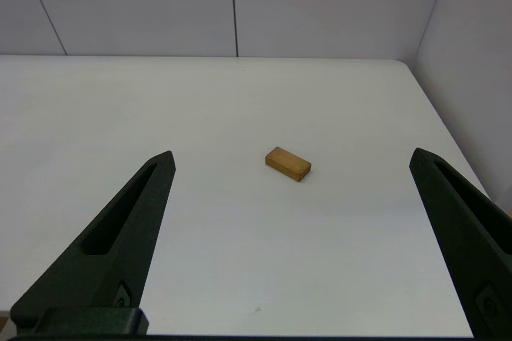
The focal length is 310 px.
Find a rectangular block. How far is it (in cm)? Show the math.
Position in the image: (288, 164)
Opposite edges: (268, 153), (307, 174)
Apparent span = sqrt((307 - 268)^2 + (174 - 153)^2) = 44 px
Physical span: about 6.4 cm
Distance = focal length * physical span / apparent span = 310 * 6.4 / 44 = 45.1 cm
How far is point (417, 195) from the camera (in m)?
0.406
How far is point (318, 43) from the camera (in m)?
0.686
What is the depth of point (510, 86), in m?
0.423
